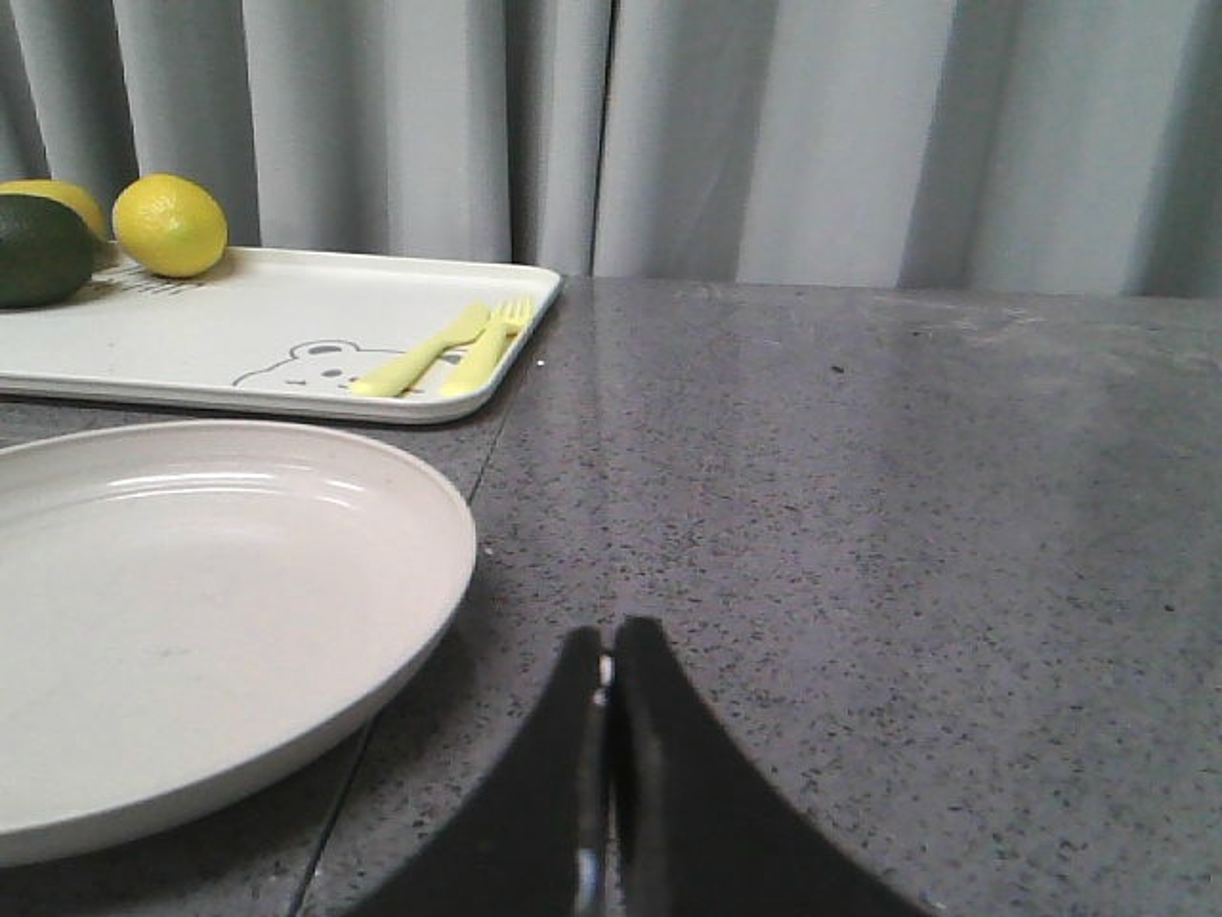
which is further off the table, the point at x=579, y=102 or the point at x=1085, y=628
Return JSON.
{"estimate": "point at x=579, y=102"}
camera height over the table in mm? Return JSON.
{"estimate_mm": 169}
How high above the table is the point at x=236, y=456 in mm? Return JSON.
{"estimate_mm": 17}
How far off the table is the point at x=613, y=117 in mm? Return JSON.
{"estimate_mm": 112}
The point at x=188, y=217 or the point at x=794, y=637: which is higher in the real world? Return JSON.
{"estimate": "point at x=188, y=217"}
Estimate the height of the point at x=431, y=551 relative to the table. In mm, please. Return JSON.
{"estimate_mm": 16}
